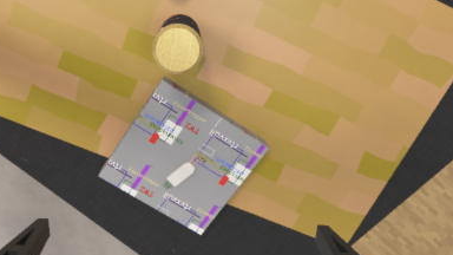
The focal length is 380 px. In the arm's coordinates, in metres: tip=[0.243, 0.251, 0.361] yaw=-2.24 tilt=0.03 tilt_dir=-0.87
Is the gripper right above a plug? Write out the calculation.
Plug: at (178, 175)
Spot straight below the gripper: (186, 71)
Error right in the picture ≈ -0.007 m
Error up in the picture ≈ -0.173 m
Picture right, in the arm's axes = (cos(yaw), sin(yaw)) = (cos(-2.24), sin(-2.24)) = (-0.620, -0.784)
Picture up, in the arm's axes = (-sin(yaw), cos(yaw)) = (0.784, -0.620)
Move = error right * picture right + error up * picture up = -0.007 * (-0.620, -0.784) + (-0.173) * (0.784, -0.620) = (-0.131, 0.113) m
Goal = tip + move = (0.243, 0.251) + (-0.131, 0.113) = (0.112, 0.364) m
Length of the move = sqrt((-0.131)^2 + 0.113^2) = 0.173 m
Lined up (within 0.02 m)? 0.173 >= 0.02, so no
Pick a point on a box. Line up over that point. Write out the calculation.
Box: at (176, 143)
Spot straight below the gripper: (186, 71)
Error right in the picture ≈ -0.011 m
Error up in the picture ≈ -0.128 m
Picture right, in the arm's axes = (cos(yaw), sin(yaw)) = (cos(-2.24), sin(-2.24)) = (-0.620, -0.784)
Picture up, in the arm's axes = (-sin(yaw), cos(yaw)) = (0.784, -0.620)
Move = error right * picture right + error up * picture up = -0.011 * (-0.620, -0.784) + (-0.128) * (0.784, -0.620) = (-0.094, 0.088) m
Goal = tip + move = (0.243, 0.251) + (-0.094, 0.088) = (0.149, 0.339) m
Length of the move = sqrt((-0.094)^2 + 0.088^2) = 0.129 m
Already lined up (within 0.02 m)? 0.129 >= 0.02, so no
